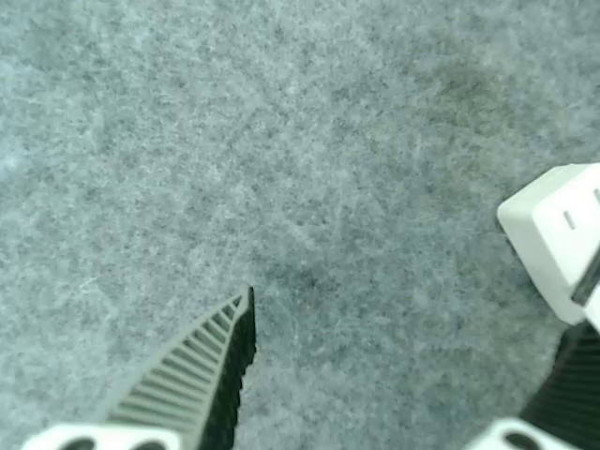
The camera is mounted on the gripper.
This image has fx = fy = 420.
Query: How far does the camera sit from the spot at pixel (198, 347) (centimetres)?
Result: ~9.6 cm
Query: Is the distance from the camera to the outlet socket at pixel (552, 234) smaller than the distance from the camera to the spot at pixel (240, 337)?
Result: no
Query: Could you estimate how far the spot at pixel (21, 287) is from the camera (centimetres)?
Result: ~12.8 cm
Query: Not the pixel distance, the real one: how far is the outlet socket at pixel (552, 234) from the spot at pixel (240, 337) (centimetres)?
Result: ~10.0 cm
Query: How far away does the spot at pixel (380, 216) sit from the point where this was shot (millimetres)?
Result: ~145 mm
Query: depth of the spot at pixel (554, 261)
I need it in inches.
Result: ~5.2 in
